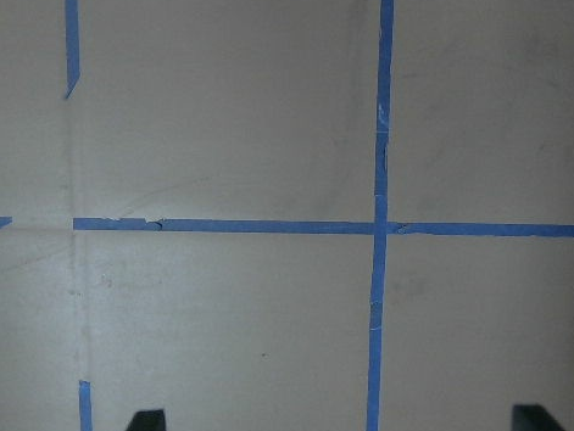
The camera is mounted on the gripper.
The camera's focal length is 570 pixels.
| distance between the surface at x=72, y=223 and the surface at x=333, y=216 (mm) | 213 |
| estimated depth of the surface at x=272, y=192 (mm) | 455 |
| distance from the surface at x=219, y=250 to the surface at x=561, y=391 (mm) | 308 |
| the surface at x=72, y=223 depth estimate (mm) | 465 |
